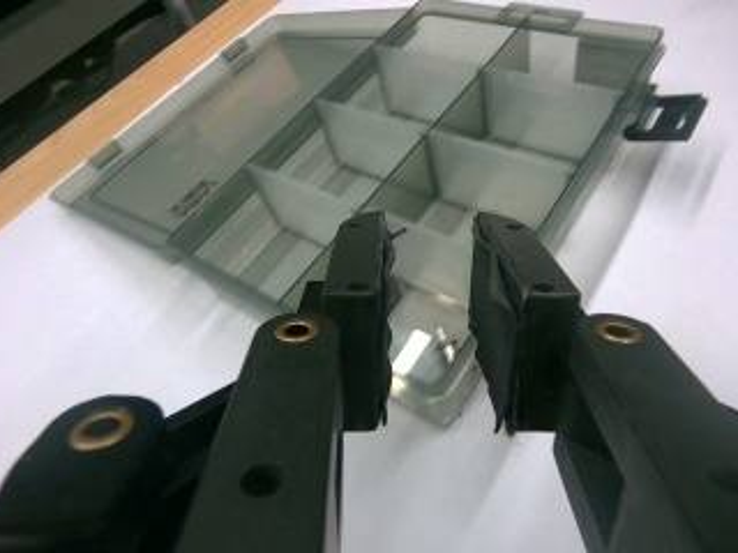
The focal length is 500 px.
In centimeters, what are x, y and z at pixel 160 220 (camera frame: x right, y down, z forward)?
(-10.6, -2.9, 26.2)

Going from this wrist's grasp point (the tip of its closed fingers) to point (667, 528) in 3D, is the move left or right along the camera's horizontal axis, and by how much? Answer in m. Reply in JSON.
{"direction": "right", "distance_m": 0.019}

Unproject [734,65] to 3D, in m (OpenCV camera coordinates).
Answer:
(0.192, -0.111, 0.251)

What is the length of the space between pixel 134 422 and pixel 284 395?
1.8cm

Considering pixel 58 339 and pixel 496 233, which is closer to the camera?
pixel 496 233

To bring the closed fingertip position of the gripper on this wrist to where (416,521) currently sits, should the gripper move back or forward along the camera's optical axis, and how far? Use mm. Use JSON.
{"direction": "forward", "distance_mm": 53}

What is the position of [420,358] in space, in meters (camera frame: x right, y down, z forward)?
(0.020, 0.032, 0.193)

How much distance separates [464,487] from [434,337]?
2.24 inches

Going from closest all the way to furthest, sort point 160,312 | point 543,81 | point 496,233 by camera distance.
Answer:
point 496,233
point 543,81
point 160,312

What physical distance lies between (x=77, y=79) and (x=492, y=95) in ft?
6.93

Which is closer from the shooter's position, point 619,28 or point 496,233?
point 496,233

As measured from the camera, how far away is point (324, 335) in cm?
7.6

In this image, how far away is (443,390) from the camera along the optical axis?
143 millimetres

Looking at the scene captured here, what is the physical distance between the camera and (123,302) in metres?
0.25

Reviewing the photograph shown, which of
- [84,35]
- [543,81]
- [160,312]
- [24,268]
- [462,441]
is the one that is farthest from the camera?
[84,35]

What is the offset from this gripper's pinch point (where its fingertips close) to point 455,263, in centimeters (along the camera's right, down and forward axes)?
(2.0, 0.0, 7.1)

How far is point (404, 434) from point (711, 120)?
0.686ft

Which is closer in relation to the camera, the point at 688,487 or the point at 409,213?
the point at 688,487

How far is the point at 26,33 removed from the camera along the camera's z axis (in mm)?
1409

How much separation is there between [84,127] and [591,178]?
0.38 meters

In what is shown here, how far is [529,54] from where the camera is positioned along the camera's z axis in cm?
25.8

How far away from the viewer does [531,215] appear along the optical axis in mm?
210

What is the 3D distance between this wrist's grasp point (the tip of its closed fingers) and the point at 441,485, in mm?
95

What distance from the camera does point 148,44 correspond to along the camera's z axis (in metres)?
1.90

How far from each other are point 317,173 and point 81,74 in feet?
6.70

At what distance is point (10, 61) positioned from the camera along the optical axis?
1.41 m

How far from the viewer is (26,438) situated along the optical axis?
8.49 inches
